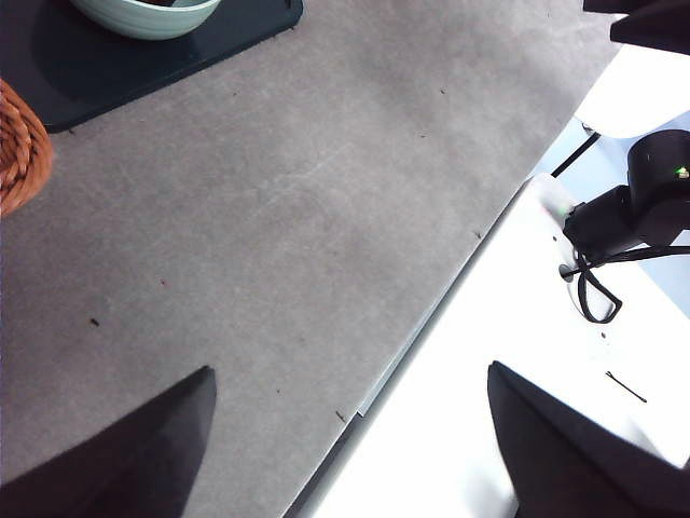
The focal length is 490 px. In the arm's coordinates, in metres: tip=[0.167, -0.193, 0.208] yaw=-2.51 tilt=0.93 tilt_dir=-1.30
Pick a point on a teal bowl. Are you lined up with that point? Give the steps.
Teal bowl: pixel (133, 18)
Going straight down, the gripper lands at: (210, 460)
Offset right in the picture ≈ -0.091 m
Offset up in the picture ≈ 0.241 m
Picture right, in the arm's axes = (cos(yaw), sin(yaw)) = (cos(-2.51), sin(-2.51)) = (-0.807, -0.590)
Picture up, in the arm's axes = (-sin(yaw), cos(yaw)) = (0.590, -0.807)
Move = offset right · picture right + offset up · picture up = -0.091 · (-0.807, -0.590) + 0.241 · (0.590, -0.807) = (0.216, -0.141) m
New position = tip + move = (0.167, -0.193) + (0.216, -0.141) = (0.383, -0.334) m
Distance to move = √(0.216² + (-0.141)²) = 0.258 m
Lined up (within 0.02 m)? 0.258 ≥ 0.02, so no
